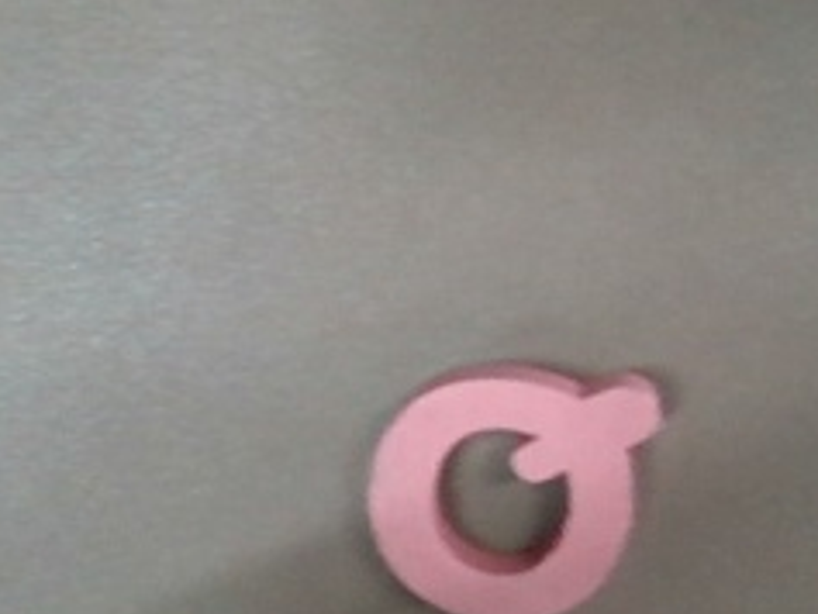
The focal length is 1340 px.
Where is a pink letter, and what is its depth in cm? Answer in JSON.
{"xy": [581, 432], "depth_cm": 16.4}
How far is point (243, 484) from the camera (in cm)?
17.7
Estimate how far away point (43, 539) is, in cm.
18.1
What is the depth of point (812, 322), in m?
0.167
